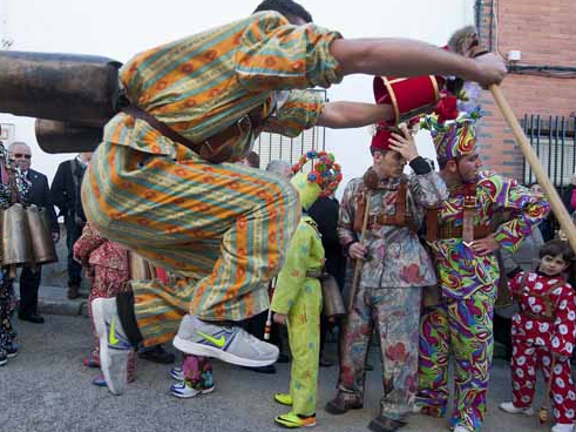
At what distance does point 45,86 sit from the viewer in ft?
6.46

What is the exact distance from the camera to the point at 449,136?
4.03m

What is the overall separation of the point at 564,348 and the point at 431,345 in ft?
2.98

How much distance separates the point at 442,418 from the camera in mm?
4121

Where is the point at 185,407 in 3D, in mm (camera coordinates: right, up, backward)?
(-754, -1414, -3835)

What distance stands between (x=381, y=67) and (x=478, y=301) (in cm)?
246

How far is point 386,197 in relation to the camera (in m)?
4.05

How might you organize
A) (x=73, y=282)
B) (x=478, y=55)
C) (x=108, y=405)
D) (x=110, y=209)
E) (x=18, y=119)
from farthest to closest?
(x=18, y=119)
(x=73, y=282)
(x=108, y=405)
(x=478, y=55)
(x=110, y=209)

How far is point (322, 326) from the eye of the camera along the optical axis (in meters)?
5.34

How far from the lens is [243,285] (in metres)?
2.00

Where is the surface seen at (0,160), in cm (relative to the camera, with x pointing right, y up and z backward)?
(-251, 49, -450)

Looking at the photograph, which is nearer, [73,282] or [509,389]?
[509,389]

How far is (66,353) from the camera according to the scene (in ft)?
15.7

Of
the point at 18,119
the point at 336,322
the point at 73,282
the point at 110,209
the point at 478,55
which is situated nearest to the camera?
the point at 110,209

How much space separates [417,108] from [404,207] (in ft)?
5.28

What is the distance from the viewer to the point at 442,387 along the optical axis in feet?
13.6

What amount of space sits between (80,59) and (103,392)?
2819mm

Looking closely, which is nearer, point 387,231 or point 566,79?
point 387,231

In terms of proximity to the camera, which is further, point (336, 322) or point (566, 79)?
point (566, 79)

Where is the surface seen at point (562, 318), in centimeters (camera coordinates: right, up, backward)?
(199, -75, -402)

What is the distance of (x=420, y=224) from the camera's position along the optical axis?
13.1ft

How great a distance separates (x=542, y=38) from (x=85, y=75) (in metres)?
8.31

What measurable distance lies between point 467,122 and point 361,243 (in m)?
1.14
